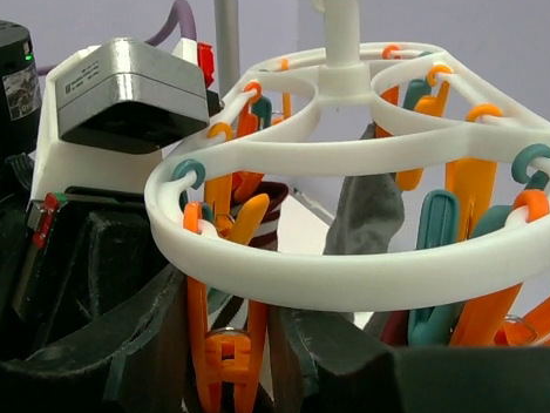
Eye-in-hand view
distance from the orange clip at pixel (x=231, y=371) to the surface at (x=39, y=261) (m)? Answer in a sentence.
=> Going straight from the orange clip at pixel (x=231, y=371) to the surface at (x=39, y=261) covers 0.084m.
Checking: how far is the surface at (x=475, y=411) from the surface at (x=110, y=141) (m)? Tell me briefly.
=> Straight-line distance, the surface at (x=475, y=411) to the surface at (x=110, y=141): 0.158m.
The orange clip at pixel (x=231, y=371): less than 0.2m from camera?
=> yes
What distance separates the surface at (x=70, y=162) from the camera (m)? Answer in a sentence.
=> From the viewpoint of this photo, the surface at (x=70, y=162) is 0.166m away.
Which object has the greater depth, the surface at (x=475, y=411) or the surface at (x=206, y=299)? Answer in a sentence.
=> Of the surface at (x=475, y=411) and the surface at (x=206, y=299), the more distant from the viewpoint is the surface at (x=206, y=299).
